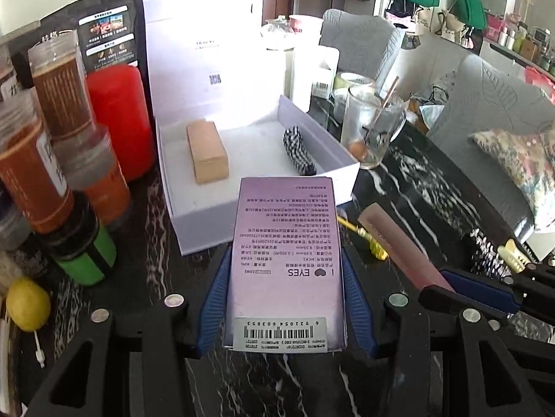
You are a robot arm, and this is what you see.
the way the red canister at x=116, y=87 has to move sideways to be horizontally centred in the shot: right.
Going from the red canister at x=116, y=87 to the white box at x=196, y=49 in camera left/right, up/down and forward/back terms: 4cm right, 13cm up and 16cm forward.
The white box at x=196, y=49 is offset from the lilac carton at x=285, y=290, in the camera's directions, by 16cm left, 28cm up and 31cm forward.
